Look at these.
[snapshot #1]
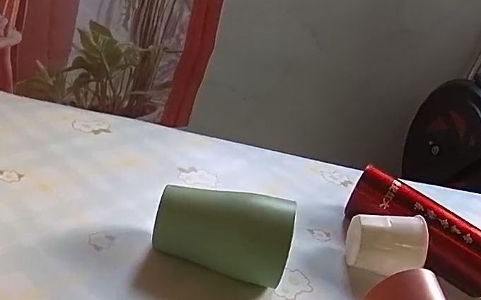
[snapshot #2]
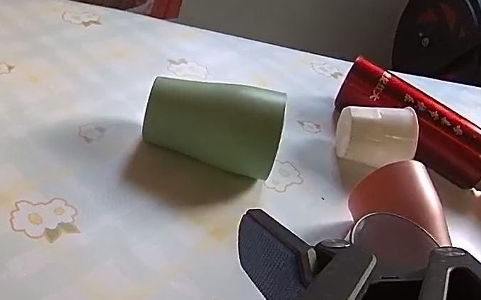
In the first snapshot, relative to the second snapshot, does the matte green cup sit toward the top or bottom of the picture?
Bottom
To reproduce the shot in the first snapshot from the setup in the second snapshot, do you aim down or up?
Up
